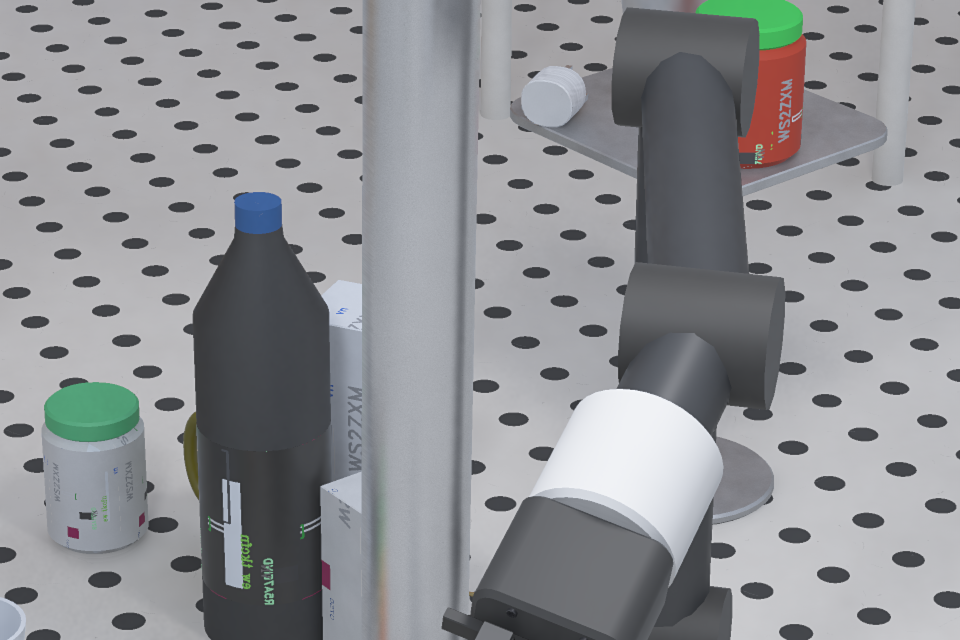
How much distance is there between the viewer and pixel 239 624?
2.09 m

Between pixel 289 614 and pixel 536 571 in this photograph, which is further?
pixel 289 614

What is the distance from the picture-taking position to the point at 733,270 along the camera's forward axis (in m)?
1.51

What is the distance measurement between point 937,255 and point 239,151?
2.115ft

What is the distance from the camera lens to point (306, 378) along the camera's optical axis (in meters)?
2.02

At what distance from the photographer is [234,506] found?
2052mm

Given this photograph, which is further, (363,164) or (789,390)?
(789,390)

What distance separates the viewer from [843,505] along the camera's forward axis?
2.29 metres

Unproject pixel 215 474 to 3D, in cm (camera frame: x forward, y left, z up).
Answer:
(205.1, 17.2, -10.0)

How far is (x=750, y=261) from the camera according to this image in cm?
266.6

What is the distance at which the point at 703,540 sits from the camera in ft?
5.91

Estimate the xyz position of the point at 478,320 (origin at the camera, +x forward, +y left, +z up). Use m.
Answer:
(2.560, 0.001, 0.000)

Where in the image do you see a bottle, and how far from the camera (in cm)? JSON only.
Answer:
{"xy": [262, 434], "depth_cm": 202.5}

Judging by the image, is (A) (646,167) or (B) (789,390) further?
(B) (789,390)

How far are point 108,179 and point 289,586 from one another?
0.82 metres

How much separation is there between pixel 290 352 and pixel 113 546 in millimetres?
284

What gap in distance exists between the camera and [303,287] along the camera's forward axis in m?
2.01

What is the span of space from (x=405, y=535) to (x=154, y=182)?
1073 millimetres
